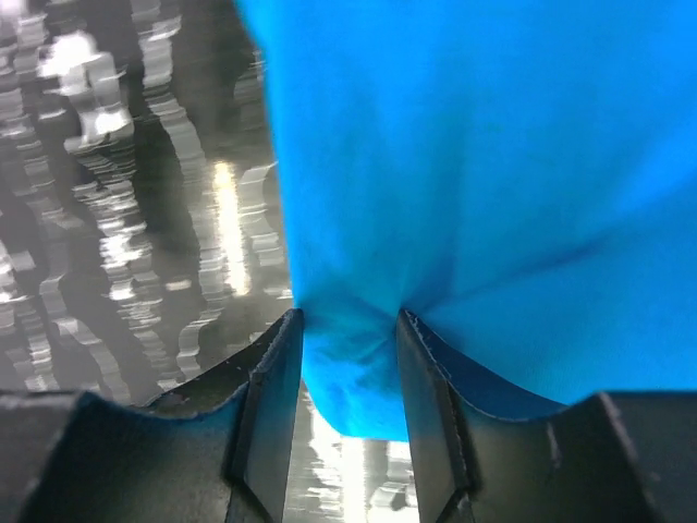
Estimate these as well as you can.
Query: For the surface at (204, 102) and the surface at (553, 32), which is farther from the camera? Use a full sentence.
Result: Given the surface at (204, 102) and the surface at (553, 32), the farther one from the lens is the surface at (204, 102).
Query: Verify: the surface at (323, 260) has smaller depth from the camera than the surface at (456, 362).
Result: No
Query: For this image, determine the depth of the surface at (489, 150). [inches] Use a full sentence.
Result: The image puts the surface at (489, 150) at a depth of 5.0 in.
